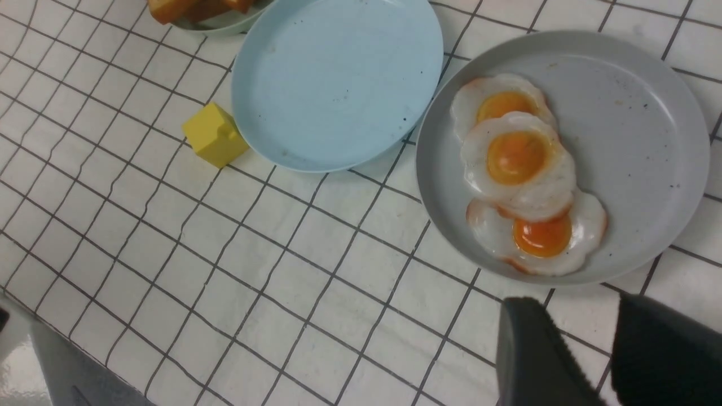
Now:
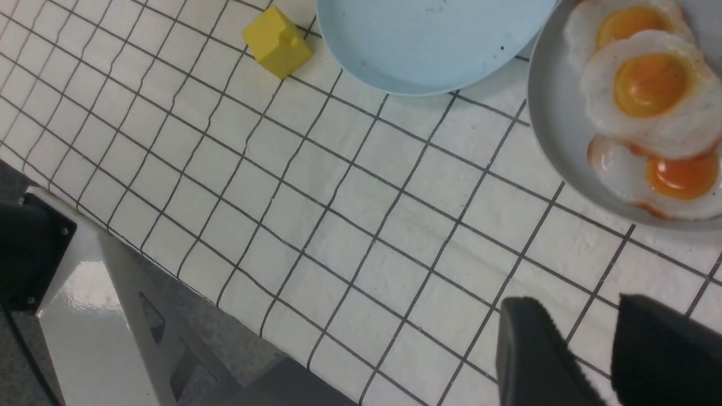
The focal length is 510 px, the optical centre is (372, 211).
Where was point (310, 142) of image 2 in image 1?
[245, 228]
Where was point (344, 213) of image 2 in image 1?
[276, 298]
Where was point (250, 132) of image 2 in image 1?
[186, 218]
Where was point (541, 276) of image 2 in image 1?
[464, 358]
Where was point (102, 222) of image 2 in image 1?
[30, 309]
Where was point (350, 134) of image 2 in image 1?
[284, 221]
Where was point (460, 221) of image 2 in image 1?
[388, 304]
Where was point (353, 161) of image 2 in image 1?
[287, 246]
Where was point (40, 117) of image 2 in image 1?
out of view
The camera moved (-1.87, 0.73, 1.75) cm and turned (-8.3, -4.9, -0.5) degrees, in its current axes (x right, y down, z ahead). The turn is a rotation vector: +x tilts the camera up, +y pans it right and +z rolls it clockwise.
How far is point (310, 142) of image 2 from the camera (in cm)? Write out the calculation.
In image 1: (245, 228)
Lens distortion: small
Corrected for the turn = (245, 228) rotated by (8.3, 4.9, 0.5) degrees = (290, 153)
Shift in x = 290 - 310 = -20 px
Pixels from centre = 290 - 372 = -82 px
Depth = (focal length * move right - pixels from centre * move ahead) / shift = (510 * (-1.87) - (-82) * 1.75) / (-20) = (-953.7 - (-143.5)) / (-20) = -810.2 / (-20) = 40.5 cm
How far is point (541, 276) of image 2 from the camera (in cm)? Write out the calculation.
In image 1: (464, 358)
Lens distortion: small
Corrected for the turn = (464, 358) rotated by (8.3, 4.9, 0.5) degrees = (505, 284)
Shift in x = 505 - 541 = -36 px
Pixels from centre = 505 - 372 = 133 px
Depth = (focal length * move right - pixels from centre * move ahead) / shift = (510 * (-1.87) - 133 * 1.75) / (-36) = (-953.7 - 232.75) / (-36) = -1186.45 / (-36) = 33.0 cm
